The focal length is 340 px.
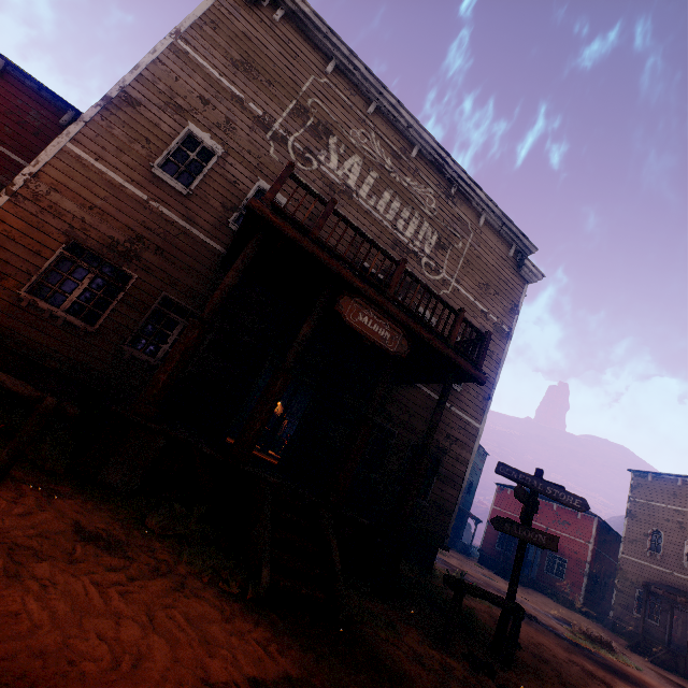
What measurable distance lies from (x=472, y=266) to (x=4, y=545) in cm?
1340

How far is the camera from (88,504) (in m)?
3.97

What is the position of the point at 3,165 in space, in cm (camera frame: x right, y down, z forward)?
(-897, -472, 907)

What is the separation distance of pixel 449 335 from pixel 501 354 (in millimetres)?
6491

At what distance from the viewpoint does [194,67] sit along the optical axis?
877cm

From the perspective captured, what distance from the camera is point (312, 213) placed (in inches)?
391

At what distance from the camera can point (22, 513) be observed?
10.3 feet

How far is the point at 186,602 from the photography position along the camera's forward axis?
9.83 ft

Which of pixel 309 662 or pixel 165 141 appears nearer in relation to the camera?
pixel 309 662

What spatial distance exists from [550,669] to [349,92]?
15.7 metres

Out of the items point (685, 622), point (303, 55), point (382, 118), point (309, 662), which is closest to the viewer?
point (309, 662)

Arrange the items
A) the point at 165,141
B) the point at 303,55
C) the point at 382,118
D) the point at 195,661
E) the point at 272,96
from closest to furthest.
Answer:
the point at 195,661, the point at 165,141, the point at 272,96, the point at 303,55, the point at 382,118

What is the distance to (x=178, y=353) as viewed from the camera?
5398mm

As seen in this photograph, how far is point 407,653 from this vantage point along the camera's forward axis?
4.26 metres

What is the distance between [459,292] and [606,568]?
30.1 m

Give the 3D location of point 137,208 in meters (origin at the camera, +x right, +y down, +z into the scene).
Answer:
(-4.71, -3.09, 7.82)

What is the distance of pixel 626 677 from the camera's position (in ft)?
33.4

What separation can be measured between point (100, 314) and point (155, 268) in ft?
4.96

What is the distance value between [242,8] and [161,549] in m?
13.0

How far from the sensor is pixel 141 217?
7.85 meters

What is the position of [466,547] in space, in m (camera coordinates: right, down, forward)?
(12.27, 20.49, 34.59)

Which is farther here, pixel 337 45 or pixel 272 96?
pixel 337 45

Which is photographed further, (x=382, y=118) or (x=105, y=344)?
(x=382, y=118)
